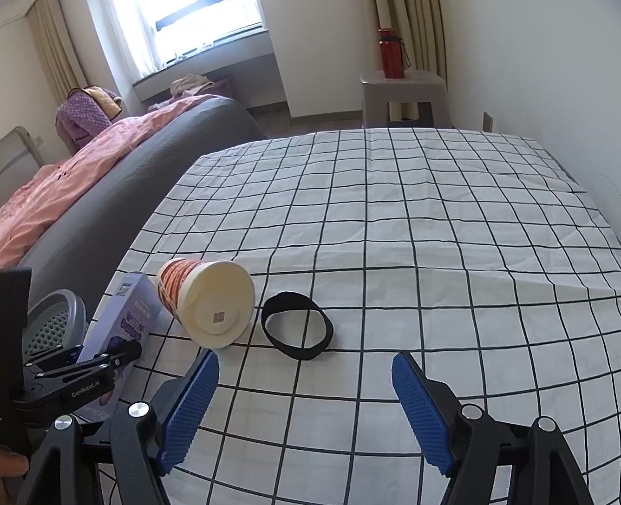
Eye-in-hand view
What is the depth value of the spot at [372, 95]?
784 mm
Where along the depth axis is the spot at [443, 63], counting from the camera?
1261 mm
Report the point-to-point distance between the spot at [257, 285] and the spot at [232, 453].
156 mm
How far back from the lens is the spot at [257, 285]?
271 mm
Give me the range from the camera to the spot at [260, 402].
186 mm
How far from the spot at [238, 474] is the spot at [415, 485]?
118 mm
